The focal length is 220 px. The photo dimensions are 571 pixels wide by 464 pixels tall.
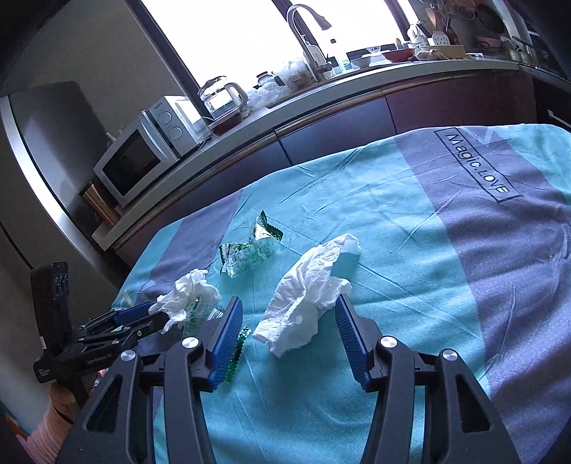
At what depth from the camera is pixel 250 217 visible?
296 millimetres

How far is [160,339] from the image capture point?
0.674 feet

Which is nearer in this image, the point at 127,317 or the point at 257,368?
the point at 257,368

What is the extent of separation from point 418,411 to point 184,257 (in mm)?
335

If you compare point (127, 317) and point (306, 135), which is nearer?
point (127, 317)

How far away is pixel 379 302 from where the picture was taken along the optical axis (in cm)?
13.4

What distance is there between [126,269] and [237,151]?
65.1 centimetres

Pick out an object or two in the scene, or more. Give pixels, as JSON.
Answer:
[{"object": "faucet", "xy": [291, 24]}]

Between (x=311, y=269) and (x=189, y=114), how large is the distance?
2.888ft

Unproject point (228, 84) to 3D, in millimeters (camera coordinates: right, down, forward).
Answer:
(-243, -683, 707)

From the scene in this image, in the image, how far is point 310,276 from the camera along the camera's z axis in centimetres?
13.0

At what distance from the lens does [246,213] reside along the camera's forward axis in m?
0.31

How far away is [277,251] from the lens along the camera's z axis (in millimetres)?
220

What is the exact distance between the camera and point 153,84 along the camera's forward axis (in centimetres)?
71.7

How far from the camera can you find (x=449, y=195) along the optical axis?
6.22 inches

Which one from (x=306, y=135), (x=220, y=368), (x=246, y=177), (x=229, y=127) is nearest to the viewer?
(x=220, y=368)

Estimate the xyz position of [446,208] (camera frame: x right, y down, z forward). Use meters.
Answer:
(0.138, -0.033, 0.151)

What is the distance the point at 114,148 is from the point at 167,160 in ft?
0.85
